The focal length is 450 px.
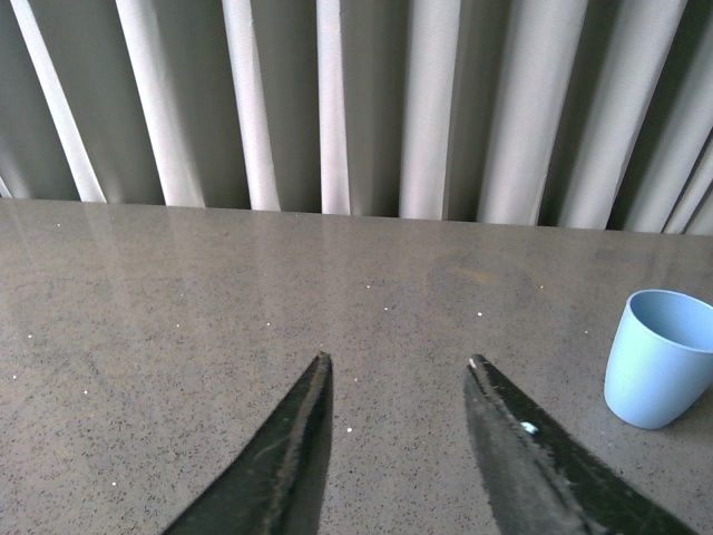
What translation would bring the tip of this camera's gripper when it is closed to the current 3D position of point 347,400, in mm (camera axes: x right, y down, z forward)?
(-17, 95, 305)

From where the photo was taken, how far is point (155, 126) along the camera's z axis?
0.684 meters

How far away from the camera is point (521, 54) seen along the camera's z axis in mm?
585

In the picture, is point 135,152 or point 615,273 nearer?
point 615,273

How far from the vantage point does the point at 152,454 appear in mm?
357

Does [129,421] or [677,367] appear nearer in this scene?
[677,367]

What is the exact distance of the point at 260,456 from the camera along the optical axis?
0.068 m

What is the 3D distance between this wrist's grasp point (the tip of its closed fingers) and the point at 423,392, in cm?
33.2

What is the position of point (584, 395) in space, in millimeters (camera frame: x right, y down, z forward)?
(215, 114, 416)

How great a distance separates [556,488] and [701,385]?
36.7 cm

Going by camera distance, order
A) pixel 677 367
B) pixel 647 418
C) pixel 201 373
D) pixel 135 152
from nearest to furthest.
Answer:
pixel 677 367, pixel 647 418, pixel 201 373, pixel 135 152

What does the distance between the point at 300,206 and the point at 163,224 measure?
0.739 feet

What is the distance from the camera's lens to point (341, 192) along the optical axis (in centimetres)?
72.4

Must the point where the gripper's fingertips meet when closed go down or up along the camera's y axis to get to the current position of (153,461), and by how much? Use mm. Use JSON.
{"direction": "down", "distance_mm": 128}

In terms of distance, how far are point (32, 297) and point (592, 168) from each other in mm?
788

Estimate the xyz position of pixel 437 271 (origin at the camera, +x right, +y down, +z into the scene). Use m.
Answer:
(0.110, -0.003, 0.601)

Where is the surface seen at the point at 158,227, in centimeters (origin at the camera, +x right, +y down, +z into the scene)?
(-31.5, -7.3, 70.8)

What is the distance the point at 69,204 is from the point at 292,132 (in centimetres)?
43.6

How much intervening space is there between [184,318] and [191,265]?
4.81 inches

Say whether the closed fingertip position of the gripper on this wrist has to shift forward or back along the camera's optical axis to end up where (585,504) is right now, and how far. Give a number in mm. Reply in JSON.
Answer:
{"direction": "back", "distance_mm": 42}

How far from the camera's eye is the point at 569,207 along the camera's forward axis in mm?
721

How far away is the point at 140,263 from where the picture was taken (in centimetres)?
61.3

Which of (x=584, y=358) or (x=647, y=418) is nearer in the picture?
(x=647, y=418)

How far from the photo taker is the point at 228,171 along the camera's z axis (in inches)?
30.03

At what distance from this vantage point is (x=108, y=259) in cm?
62.4

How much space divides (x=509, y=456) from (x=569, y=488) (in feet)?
0.047

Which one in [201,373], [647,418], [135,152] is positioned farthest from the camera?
[135,152]
